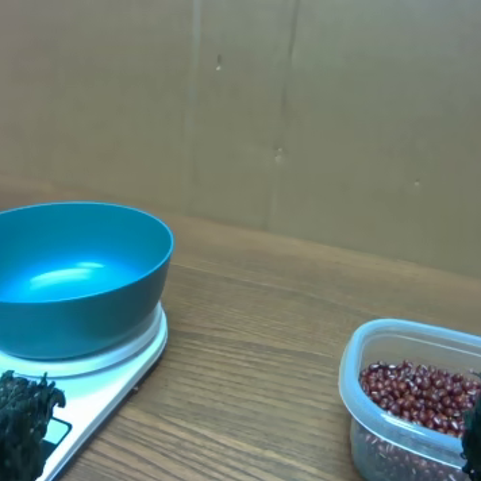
Input: you're the gripper. is the tub at (457, 392) less than 37 centimetres from your fingertips? Reply YES or NO.
Output: YES
Input: How much space is there between your fingertips and the bowl at (52, 276) in cm? Digits only.
Output: 35.3
